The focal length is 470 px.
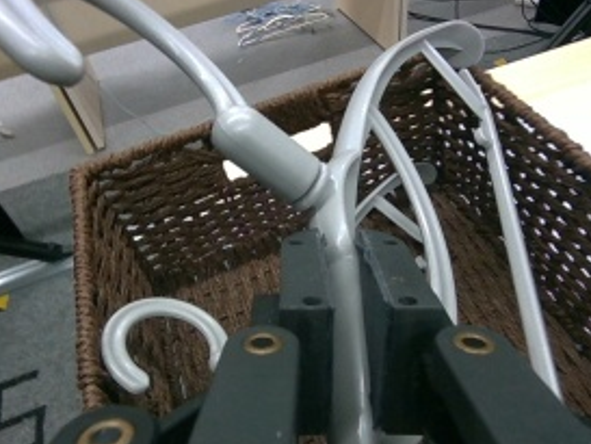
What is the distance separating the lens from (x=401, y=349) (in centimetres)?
7.6

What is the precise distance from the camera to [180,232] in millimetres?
342

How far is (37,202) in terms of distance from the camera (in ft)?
4.816

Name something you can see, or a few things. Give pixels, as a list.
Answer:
- grey plastic hanger [269,148]

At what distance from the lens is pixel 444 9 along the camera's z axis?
1.868m

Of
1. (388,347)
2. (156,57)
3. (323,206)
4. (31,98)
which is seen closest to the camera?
(388,347)

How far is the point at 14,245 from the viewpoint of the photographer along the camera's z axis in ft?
3.869

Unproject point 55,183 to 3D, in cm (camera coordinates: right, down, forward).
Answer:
(-77.6, -12.5, 152.7)

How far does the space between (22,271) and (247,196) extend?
3.692 ft

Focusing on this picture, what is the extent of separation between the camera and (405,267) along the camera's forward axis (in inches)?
3.59

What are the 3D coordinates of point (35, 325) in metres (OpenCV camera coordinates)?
(-0.628, 0.252, 1.131)

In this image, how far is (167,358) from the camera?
0.311m

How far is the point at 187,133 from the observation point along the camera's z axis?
0.303m

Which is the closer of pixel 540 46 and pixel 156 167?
pixel 156 167

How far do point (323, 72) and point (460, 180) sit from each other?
160.1 cm

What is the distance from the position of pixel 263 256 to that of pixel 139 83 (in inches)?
74.47

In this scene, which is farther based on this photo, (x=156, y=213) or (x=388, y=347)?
(x=156, y=213)

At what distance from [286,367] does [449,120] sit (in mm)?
316
